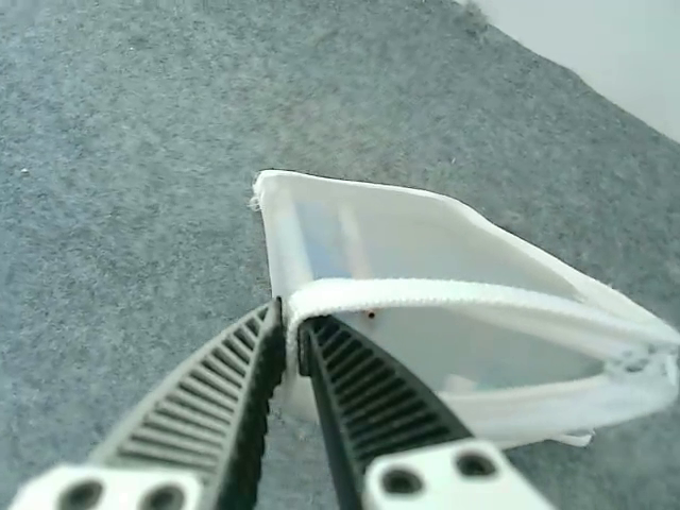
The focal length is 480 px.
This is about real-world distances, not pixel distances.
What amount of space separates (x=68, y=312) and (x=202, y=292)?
0.074 m

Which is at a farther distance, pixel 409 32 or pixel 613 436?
pixel 409 32

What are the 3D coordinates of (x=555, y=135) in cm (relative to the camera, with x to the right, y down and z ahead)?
(16.8, -9.5, 37.6)

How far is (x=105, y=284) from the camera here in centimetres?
28.3

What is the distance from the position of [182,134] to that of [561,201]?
0.275m

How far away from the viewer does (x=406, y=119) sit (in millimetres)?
363

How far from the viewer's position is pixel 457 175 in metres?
0.347

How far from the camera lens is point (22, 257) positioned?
0.283 metres

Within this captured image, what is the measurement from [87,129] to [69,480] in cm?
30.7

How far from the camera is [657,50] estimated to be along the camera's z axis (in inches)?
14.43

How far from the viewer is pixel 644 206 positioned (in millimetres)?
362

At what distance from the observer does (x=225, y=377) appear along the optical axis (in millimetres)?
105

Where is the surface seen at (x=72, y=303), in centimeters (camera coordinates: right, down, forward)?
(-15.2, 2.6, 27.6)

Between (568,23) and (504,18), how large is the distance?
0.054 metres

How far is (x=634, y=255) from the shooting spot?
13.58 inches

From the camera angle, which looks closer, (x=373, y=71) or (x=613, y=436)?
(x=613, y=436)

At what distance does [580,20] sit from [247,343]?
1.330ft

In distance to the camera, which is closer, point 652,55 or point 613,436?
point 613,436

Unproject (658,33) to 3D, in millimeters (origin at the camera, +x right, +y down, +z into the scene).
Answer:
(240, -169, 360)

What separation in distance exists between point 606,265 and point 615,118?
139 millimetres

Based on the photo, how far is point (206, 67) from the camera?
1.184 feet
